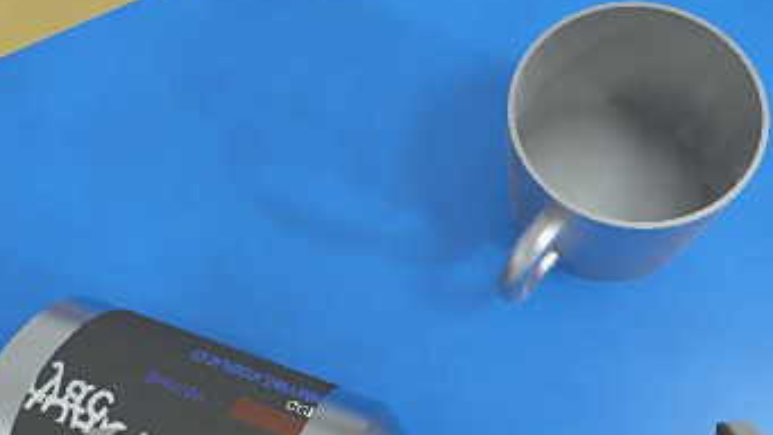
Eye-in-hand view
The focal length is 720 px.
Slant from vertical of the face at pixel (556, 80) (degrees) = 2°
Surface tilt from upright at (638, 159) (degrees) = 90°
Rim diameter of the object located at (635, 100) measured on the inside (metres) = 0.075 m
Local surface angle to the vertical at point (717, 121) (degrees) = 1°
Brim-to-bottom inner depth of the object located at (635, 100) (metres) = 0.063 m
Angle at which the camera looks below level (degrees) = 69°
